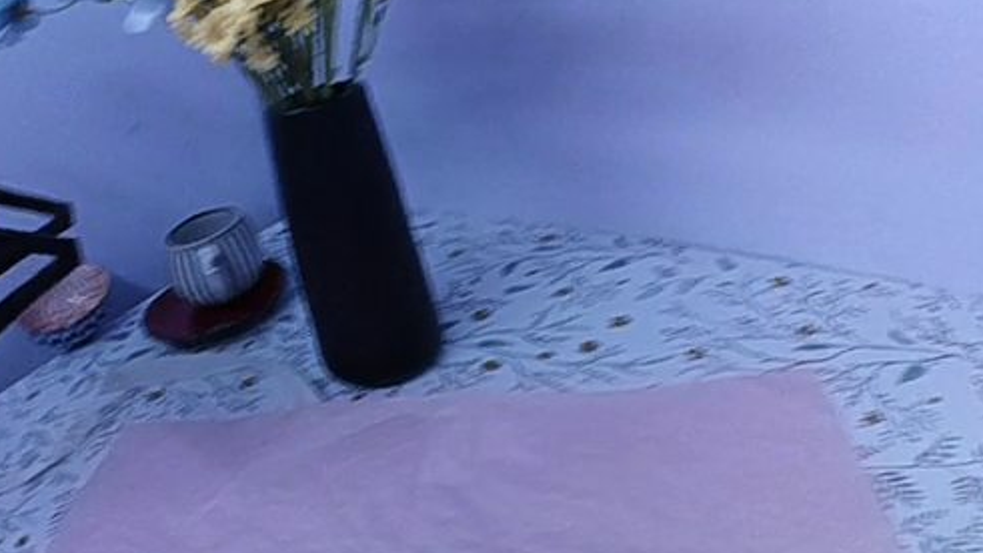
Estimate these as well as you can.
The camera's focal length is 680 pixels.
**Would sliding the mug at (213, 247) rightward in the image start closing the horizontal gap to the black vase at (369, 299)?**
yes

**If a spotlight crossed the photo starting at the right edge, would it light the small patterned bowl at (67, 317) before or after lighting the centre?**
after

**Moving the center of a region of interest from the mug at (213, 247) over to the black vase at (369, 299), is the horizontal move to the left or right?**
right

